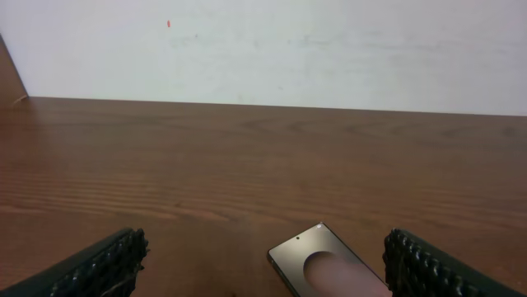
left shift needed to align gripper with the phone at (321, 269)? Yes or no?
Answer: no
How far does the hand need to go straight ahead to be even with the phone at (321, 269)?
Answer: 11.1 cm
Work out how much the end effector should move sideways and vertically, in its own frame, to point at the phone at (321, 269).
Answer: right: 5.5 cm and down: 14.7 cm
